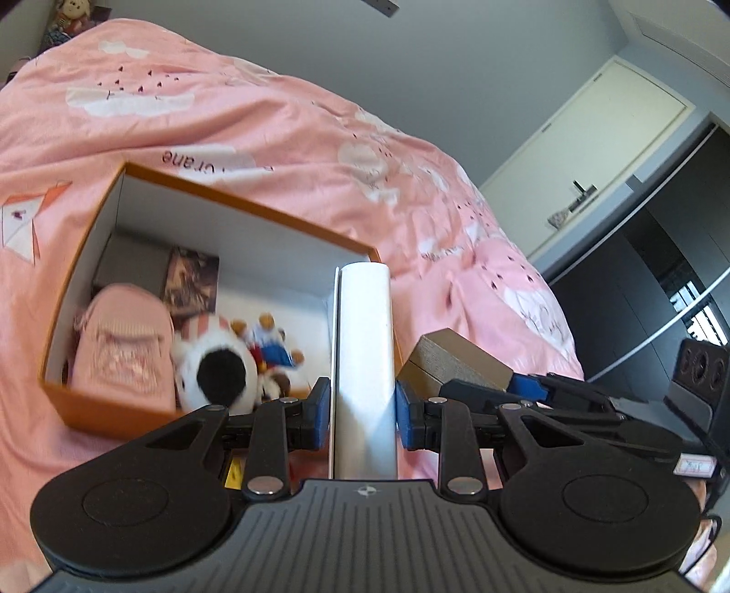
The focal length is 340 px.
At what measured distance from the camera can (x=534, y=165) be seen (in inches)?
86.24

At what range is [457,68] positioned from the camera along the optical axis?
5.696 ft

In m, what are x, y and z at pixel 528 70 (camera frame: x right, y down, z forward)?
(1.142, -1.653, 1.766)

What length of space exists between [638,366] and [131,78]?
2396 millimetres

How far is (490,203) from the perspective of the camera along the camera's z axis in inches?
98.38

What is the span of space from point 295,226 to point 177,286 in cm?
13.9

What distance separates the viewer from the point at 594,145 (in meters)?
1.79

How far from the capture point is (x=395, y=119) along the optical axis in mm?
1989

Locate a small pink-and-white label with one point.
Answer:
[697, 465]

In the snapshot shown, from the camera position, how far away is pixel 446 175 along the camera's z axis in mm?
1312

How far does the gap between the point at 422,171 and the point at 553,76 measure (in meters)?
1.83

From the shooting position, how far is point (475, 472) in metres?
0.06

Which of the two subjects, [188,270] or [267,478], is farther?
[188,270]

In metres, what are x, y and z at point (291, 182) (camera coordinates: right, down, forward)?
(-0.114, -0.188, 0.490)

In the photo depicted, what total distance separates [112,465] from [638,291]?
2232 millimetres

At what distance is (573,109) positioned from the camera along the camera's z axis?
1.94m

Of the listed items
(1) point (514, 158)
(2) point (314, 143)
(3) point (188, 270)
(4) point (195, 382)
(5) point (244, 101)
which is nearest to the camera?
(4) point (195, 382)
